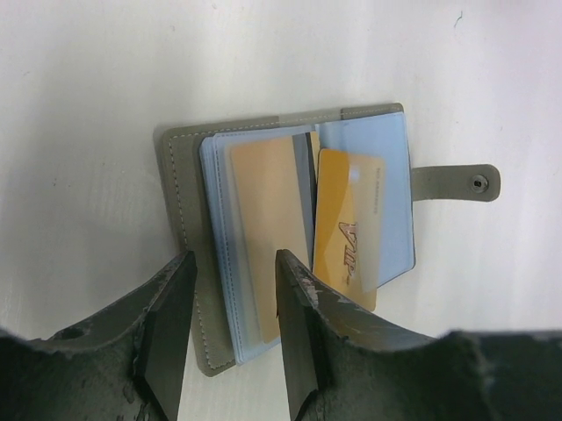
In a left-right flipped copy of this picture, which side would the grey wallet be on relative to the tan credit card at (x=263, y=162), right or left?
Left
From the camera's view, which of left or right makes the statement 'the tan credit card at (x=263, y=162) lies to the ___ of the grey wallet' untrue?
Right
